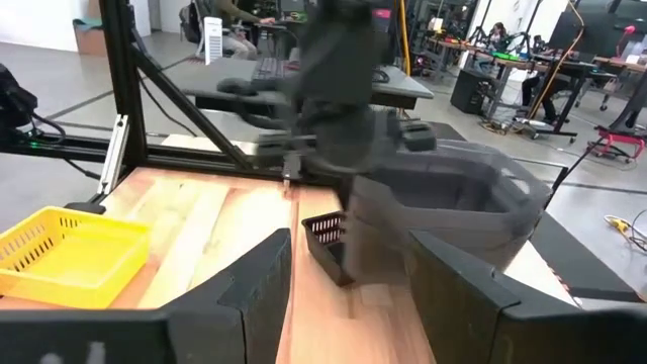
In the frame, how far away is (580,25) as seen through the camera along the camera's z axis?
3433 mm

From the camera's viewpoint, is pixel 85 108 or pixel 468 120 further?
pixel 468 120

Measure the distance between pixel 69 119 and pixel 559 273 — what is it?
150.81 inches

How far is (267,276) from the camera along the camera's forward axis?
0.073 meters

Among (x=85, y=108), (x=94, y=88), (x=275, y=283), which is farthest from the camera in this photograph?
(x=94, y=88)

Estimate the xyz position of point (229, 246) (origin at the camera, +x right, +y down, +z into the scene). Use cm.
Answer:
(-13.8, 9.4, 49.7)

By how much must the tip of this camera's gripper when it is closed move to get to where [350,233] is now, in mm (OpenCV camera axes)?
(21, 34, 246)

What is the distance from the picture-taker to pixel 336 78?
22.5cm

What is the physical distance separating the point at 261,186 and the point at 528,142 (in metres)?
4.048

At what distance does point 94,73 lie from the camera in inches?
161.08

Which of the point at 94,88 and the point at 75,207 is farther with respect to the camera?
the point at 94,88

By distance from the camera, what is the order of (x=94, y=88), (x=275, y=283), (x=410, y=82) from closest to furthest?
1. (x=275, y=283)
2. (x=410, y=82)
3. (x=94, y=88)

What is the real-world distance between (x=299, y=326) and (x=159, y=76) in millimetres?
491

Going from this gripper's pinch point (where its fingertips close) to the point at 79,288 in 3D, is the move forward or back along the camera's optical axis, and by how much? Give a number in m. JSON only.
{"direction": "forward", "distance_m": 0.227}

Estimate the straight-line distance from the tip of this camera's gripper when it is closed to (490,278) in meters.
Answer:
0.048

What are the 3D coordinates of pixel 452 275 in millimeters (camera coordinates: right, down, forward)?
(30, 21, 73)

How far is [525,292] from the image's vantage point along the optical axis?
63 millimetres

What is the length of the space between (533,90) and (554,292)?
14.360 ft

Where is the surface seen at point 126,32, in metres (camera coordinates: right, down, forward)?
(-0.325, -0.254, 0.542)

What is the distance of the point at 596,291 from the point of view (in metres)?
1.735

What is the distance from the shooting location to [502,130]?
3.986 meters

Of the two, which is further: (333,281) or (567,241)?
(567,241)

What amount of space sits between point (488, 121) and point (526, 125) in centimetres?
41.8

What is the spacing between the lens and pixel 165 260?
0.454 metres

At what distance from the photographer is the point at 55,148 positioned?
65.7cm

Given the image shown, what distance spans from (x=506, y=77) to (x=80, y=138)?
15.586ft

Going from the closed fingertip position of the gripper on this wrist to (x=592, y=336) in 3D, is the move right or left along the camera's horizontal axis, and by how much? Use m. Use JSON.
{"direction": "right", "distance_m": 0.024}
